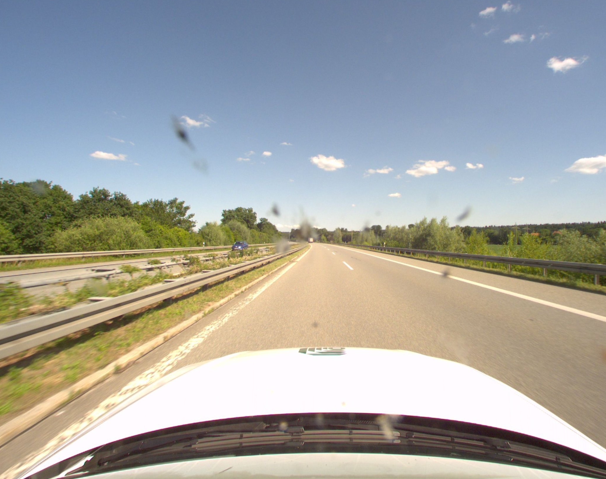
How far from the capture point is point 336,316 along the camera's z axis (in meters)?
5.53

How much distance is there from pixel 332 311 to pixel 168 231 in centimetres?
4009

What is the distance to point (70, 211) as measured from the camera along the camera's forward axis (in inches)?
1753

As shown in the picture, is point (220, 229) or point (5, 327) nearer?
point (5, 327)

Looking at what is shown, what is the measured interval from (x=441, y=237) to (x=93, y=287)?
114ft

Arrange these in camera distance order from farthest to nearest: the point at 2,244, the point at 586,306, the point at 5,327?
the point at 2,244 → the point at 586,306 → the point at 5,327

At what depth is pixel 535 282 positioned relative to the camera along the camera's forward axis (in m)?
9.22

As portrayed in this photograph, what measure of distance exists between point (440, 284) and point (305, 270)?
7.24 m

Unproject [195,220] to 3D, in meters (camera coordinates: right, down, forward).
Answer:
(-24.78, -4.34, 68.09)

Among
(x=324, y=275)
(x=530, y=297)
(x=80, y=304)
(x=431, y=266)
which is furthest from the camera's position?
(x=431, y=266)

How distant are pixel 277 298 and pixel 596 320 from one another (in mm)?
6681

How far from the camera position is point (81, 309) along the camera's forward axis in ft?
13.9

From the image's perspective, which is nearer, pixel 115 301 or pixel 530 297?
pixel 115 301

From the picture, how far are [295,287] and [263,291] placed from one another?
44.3 inches

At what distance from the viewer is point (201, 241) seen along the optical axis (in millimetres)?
48650

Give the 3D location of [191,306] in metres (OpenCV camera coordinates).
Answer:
(-2.38, 1.43, 6.29)

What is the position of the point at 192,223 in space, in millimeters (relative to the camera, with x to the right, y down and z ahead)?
(-25460, -3650, 68082)

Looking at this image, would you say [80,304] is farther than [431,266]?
No

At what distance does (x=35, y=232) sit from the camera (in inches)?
1348

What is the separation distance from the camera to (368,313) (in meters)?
5.93

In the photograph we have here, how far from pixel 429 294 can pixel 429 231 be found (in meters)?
32.1

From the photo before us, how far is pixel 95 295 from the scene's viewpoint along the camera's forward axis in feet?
14.9

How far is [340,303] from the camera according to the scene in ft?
22.7
